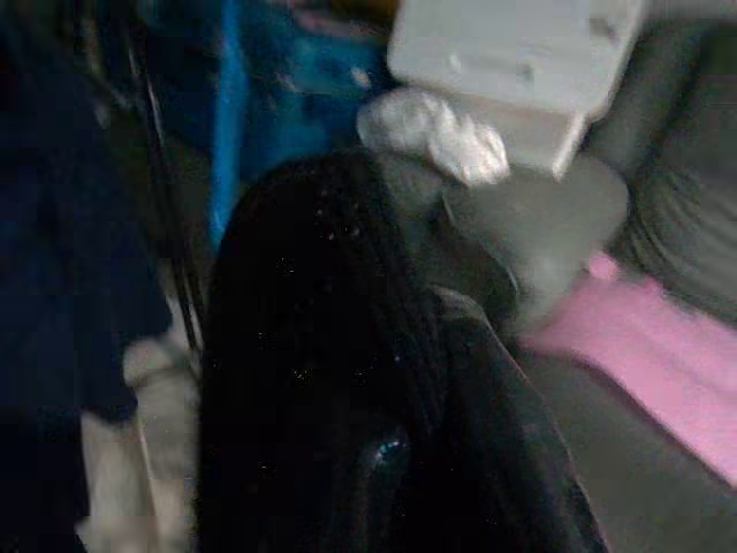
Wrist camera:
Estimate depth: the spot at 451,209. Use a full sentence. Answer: The depth of the spot at 451,209 is 27.9 in.
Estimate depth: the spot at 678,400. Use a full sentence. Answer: The depth of the spot at 678,400 is 24.3 in.
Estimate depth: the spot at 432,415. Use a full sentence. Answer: The depth of the spot at 432,415 is 2.3 in.
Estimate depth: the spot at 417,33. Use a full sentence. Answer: The depth of the spot at 417,33 is 31.4 in.
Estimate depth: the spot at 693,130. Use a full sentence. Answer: The depth of the spot at 693,130 is 34.5 in.
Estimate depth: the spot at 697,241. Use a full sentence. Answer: The depth of the spot at 697,241 is 33.0 in.
